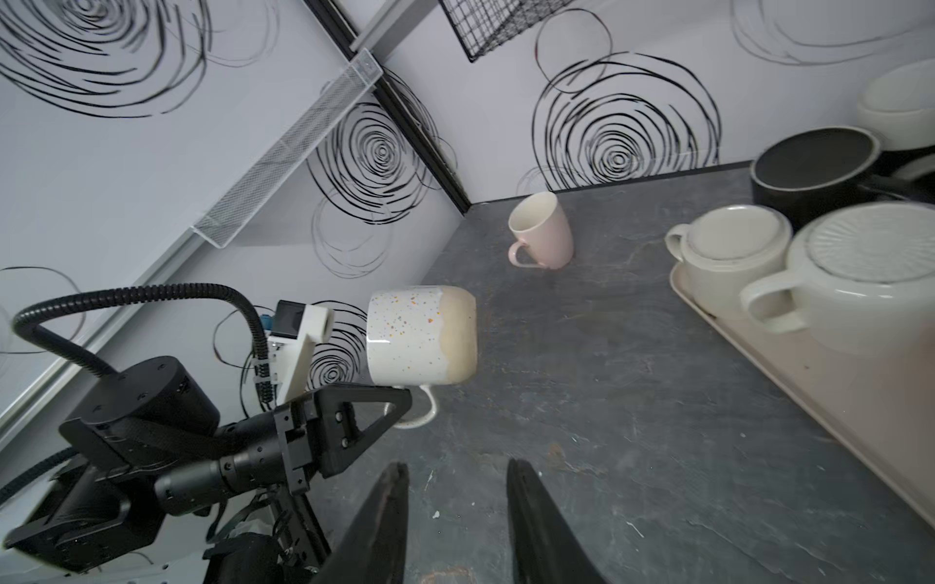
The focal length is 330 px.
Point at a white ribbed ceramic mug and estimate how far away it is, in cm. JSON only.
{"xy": [423, 319], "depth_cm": 27.4}
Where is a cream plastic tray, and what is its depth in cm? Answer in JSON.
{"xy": [835, 375], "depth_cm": 27.3}
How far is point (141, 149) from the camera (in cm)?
52.9
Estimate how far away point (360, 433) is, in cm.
29.1
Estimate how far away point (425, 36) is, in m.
0.64
